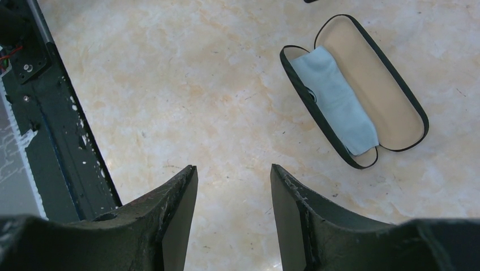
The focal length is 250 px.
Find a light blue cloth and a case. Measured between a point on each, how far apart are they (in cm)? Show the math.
Light blue cloth: pixel (315, 67), depth ≈ 29.1 cm
Case: pixel (389, 101), depth ≈ 26.5 cm
Offset in the image plane ≈ 8.5 cm
Depth offset = 29.1 − 26.5 = 2.6 cm
Distance = √(offset in the image plane² + depth offset²) = √(8.5² + 2.6²) = 8.9 cm
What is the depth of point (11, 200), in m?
0.40
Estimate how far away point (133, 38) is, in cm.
38.9
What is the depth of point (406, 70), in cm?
28.1
